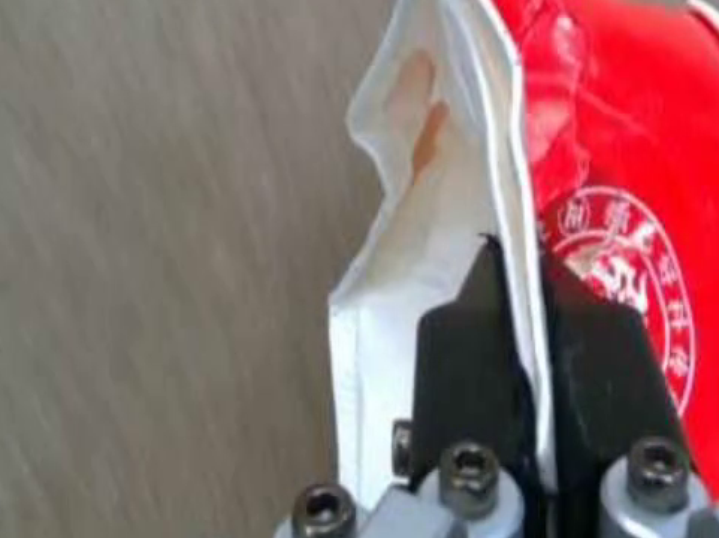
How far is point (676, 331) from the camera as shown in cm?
13.6

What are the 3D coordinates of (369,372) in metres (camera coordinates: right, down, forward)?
(0.003, 0.017, 0.163)

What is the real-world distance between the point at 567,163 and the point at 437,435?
0.188 feet

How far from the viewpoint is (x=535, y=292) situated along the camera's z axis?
4.44 inches

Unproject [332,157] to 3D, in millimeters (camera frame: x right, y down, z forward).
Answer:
(-7, -23, 199)

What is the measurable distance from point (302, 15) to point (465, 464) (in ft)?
0.482

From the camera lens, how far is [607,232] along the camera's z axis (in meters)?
0.137

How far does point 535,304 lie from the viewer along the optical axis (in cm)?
11.2

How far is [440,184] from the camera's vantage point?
0.515ft

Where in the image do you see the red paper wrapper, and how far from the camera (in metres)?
(643, 203), 0.138 metres

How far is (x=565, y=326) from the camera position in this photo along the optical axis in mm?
111

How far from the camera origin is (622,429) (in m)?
0.096

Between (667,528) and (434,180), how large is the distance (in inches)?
3.39

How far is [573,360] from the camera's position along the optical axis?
0.348 ft
